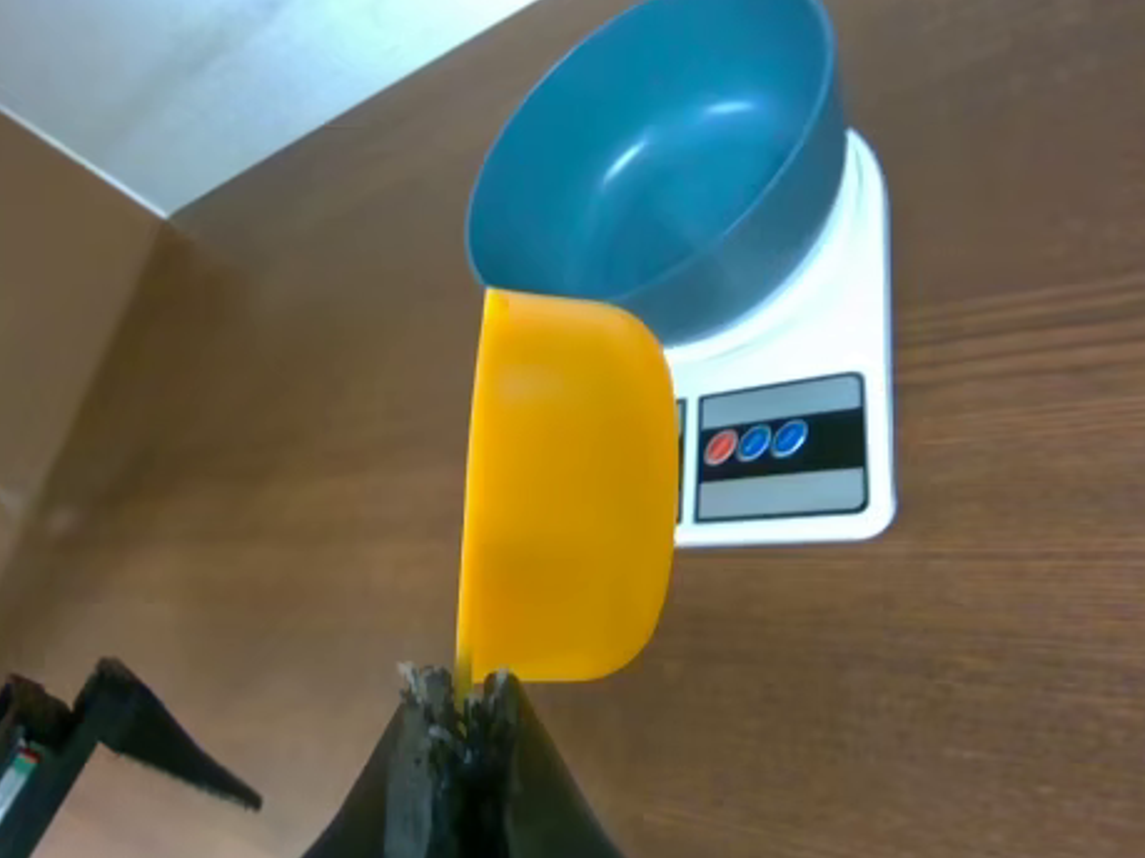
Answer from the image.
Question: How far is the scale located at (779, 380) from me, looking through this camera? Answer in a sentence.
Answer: The camera sees the scale located at (779, 380) at a depth of 32.7 cm.

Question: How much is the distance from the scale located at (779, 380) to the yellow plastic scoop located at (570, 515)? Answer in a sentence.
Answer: From the scale located at (779, 380) to the yellow plastic scoop located at (570, 515) it is 25.2 cm.

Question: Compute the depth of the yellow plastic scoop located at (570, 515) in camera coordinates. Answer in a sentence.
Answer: In this image, the depth of the yellow plastic scoop located at (570, 515) is roughly 10.2 cm.

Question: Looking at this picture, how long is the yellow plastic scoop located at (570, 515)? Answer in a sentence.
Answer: In the real world, the longest dimension of the yellow plastic scoop located at (570, 515) is about 5.1 cm.

